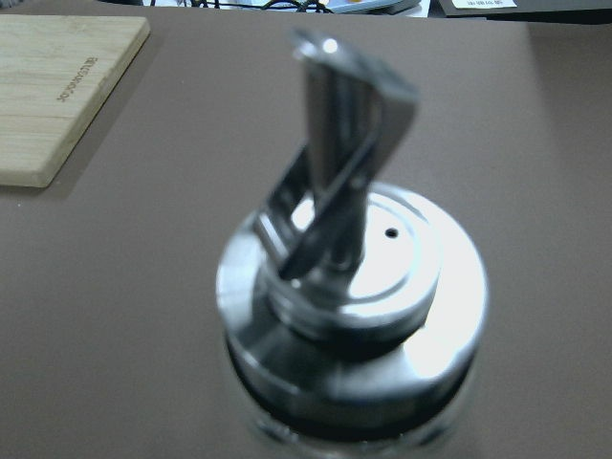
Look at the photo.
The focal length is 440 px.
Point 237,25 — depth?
19.0 in
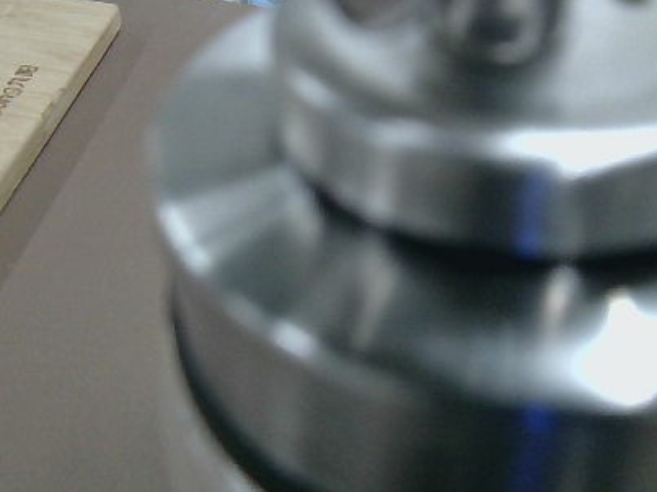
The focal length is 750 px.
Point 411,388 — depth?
6.8 in
